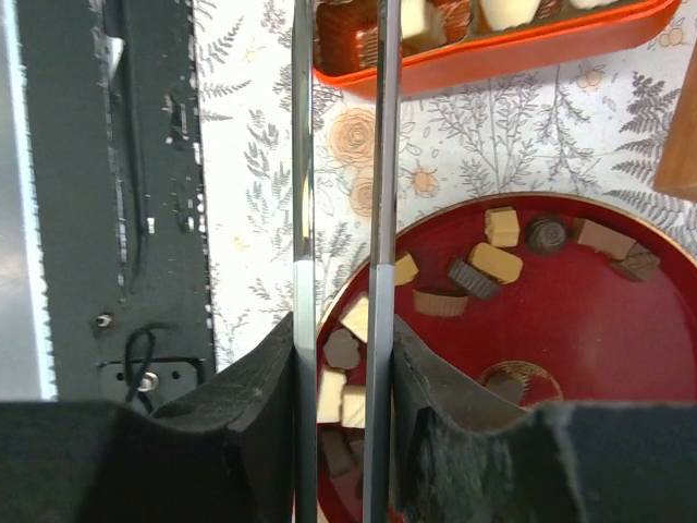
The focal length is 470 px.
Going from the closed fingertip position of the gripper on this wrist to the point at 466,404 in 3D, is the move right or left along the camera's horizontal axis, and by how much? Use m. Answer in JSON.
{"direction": "right", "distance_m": 0.021}

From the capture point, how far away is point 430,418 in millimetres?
70

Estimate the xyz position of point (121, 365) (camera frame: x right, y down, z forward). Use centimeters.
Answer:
(-16.2, 7.4, 33.2)

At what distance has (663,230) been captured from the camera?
325 millimetres

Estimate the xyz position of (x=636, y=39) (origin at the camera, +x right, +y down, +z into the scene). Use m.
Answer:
(0.142, -0.109, 0.231)

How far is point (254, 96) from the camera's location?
12.70 inches

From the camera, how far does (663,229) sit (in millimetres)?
324

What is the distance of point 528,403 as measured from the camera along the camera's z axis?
331 millimetres

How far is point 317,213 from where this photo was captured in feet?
1.07

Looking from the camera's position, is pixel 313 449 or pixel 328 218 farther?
pixel 328 218

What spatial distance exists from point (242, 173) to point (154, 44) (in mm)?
106

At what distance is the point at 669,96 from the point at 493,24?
166 mm

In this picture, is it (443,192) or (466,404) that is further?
(443,192)

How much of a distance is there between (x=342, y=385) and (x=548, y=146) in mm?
214

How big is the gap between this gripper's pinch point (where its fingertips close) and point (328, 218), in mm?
186

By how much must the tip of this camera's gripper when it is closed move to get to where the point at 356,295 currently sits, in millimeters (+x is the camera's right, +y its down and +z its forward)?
(7, 3, 169)

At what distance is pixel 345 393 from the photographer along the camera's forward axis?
31.8cm

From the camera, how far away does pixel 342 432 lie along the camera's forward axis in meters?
0.33

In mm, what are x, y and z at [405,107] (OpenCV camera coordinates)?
(39, -105, 321)

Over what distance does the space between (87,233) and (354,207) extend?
18.8cm

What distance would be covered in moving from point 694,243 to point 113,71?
1.370 feet

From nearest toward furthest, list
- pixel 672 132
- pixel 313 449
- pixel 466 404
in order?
1. pixel 466 404
2. pixel 313 449
3. pixel 672 132

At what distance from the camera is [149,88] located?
322 mm

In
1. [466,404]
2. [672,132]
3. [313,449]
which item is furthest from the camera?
[672,132]

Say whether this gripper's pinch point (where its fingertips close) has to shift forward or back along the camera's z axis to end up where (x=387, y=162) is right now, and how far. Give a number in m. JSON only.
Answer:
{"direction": "back", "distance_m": 0.035}

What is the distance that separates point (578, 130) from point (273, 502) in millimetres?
323

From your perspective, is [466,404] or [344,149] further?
[344,149]
